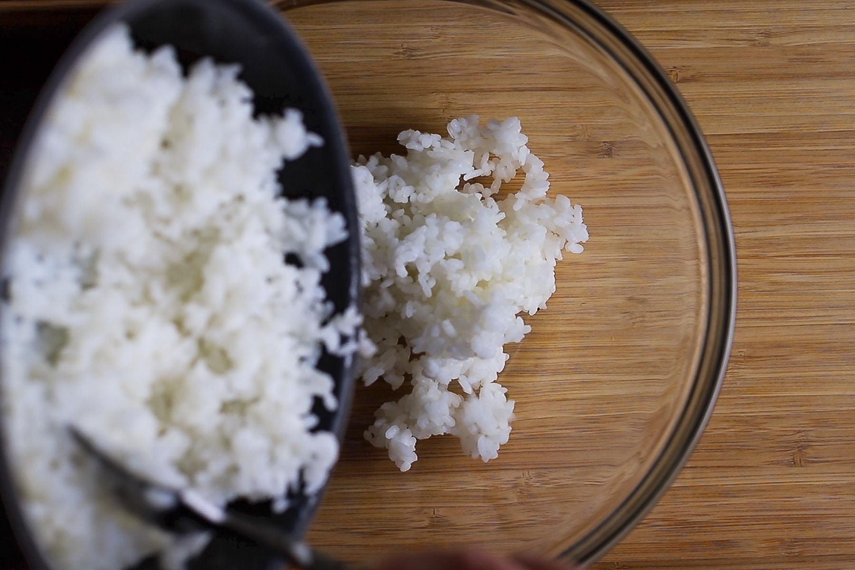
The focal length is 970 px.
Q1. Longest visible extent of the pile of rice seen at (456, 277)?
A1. 12.0 cm

